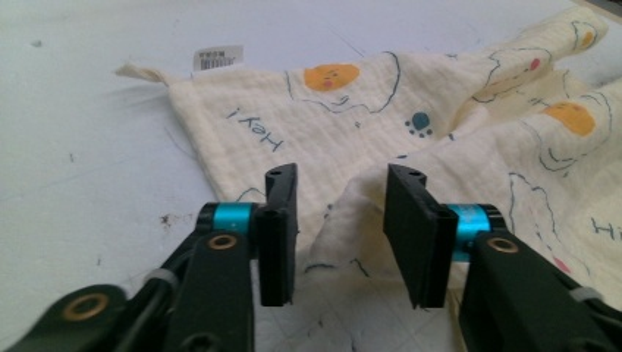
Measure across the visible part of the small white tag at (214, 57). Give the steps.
Physical span ≈ 3.2 cm
Opposite edges: (194, 61), (242, 53)
Span in pixels = √((242 − 194)² + (61 − 53)²) = 49 px
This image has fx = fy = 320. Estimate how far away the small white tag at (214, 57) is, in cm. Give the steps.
Distance from the camera = focal length × physical span ÷ span in pixels = 320 × 3.2 ÷ 49 = 20.9 cm
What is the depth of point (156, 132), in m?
0.164
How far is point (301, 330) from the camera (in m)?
0.116
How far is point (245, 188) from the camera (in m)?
0.142
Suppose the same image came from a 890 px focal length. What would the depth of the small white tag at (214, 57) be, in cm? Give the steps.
Distance from the camera = focal length × physical span ÷ span in pixels = 890 × 3.2 ÷ 49 = 58.1 cm
